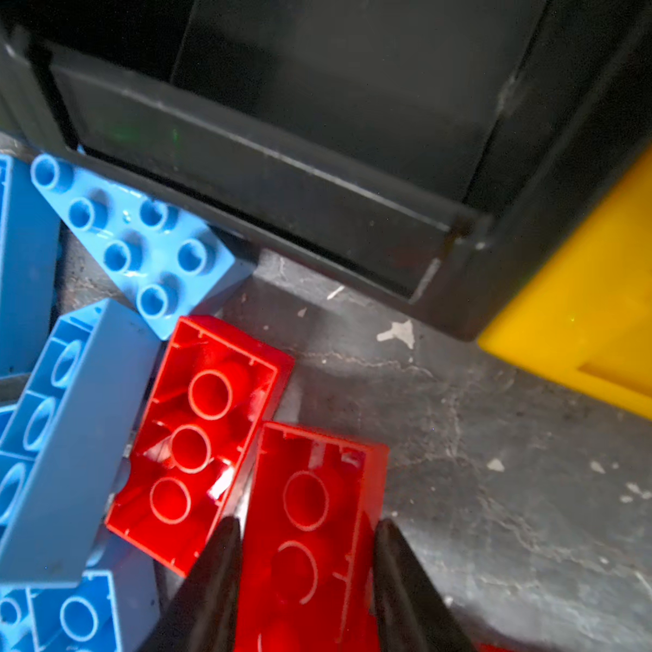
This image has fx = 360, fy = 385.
Along the image's horizontal axis, which side of the red sloped lego at (x=224, y=374) do the jaws fall on?
A) right
B) left
A)
I need the gripper to get away from the red sloped lego at (x=224, y=374). In the image, should it go down or up?
A) down
B) up
A)
